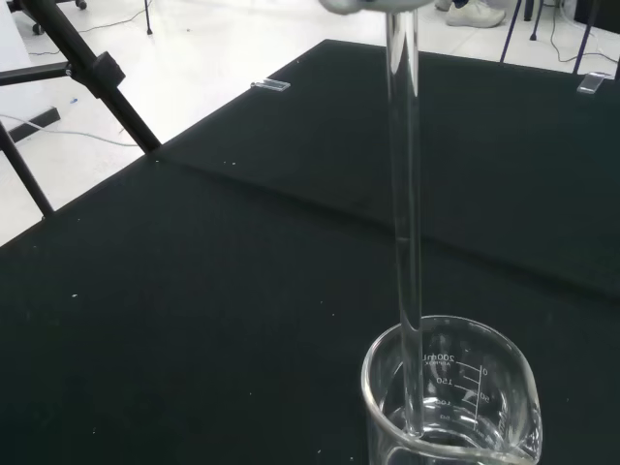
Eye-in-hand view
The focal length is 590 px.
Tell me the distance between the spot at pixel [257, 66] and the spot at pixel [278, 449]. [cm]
249.8 centimetres
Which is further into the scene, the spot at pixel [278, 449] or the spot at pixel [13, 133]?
the spot at pixel [13, 133]
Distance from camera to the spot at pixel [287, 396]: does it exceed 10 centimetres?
yes
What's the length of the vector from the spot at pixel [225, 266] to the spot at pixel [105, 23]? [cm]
328.6 centimetres
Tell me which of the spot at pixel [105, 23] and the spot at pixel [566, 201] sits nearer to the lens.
the spot at pixel [566, 201]
